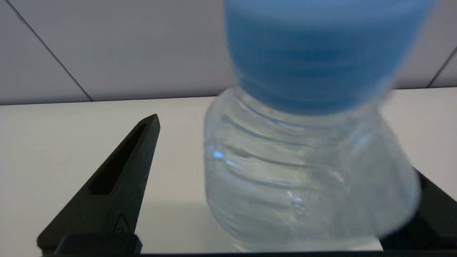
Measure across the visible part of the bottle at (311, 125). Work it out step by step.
Physical span ≈ 18.4 cm
Edge pixels: (204, 125), (387, 125)
Span in the image = 387 − 204 = 183 px
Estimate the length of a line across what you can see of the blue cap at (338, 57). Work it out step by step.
Physical span ≈ 16.9 cm
Edge pixels: (231, 57), (404, 57)
Span in the image = 404 − 231 = 173 px
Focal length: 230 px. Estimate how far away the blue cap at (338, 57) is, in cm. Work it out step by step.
Distance = focal length × physical span / span in the image = 230 × 16.9 / 173 = 22.5 cm
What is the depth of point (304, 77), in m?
0.241
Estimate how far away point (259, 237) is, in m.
0.174
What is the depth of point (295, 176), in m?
0.202
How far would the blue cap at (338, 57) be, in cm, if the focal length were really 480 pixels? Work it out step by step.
Distance = focal length × physical span / span in the image = 480 × 16.9 / 173 = 46.9 cm
